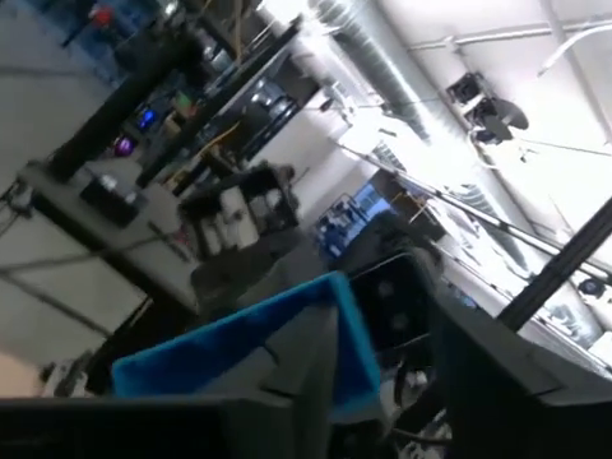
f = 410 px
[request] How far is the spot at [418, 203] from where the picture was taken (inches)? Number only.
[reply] 205.4
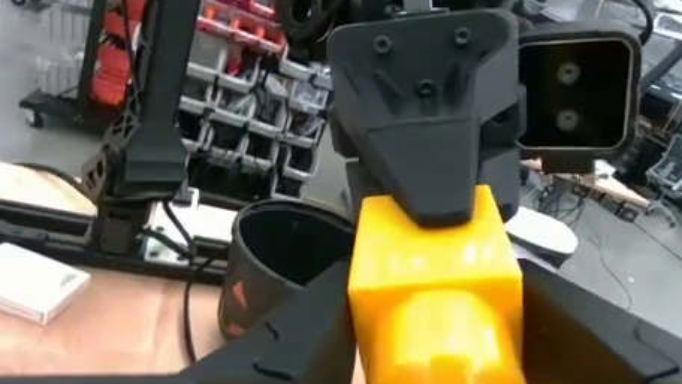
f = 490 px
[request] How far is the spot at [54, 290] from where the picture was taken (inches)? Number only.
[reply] 19.3
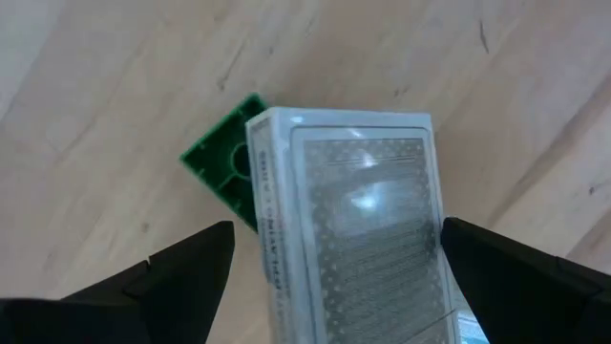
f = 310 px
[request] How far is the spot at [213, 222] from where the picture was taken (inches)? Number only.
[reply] 5.2
